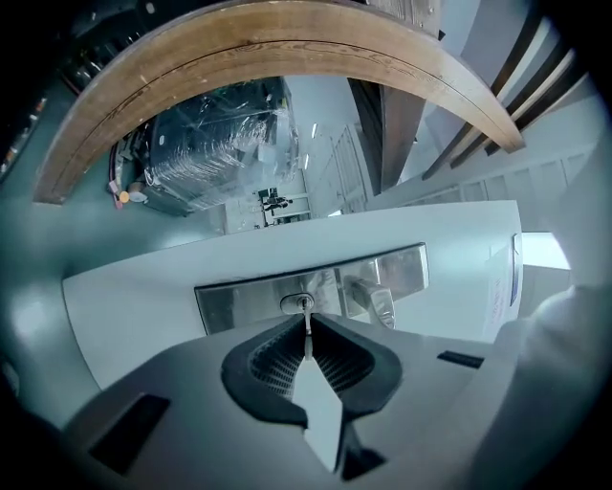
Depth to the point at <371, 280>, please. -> About 6.9 inches.
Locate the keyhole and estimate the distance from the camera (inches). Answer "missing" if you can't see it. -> <304, 302>, 6.4 inches
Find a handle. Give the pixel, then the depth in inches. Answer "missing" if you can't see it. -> <374, 302>, 4.8 inches
